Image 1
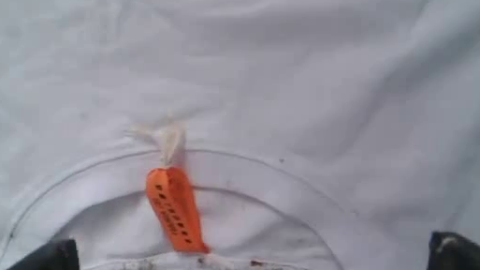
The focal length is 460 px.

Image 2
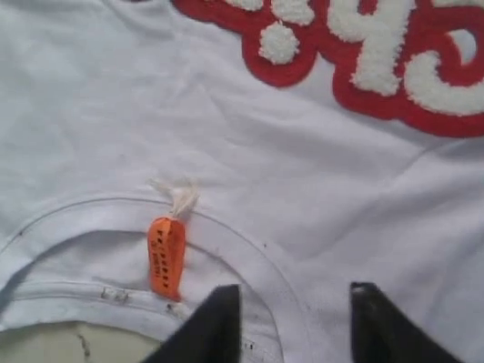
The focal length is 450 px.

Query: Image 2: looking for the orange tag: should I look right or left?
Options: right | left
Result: left
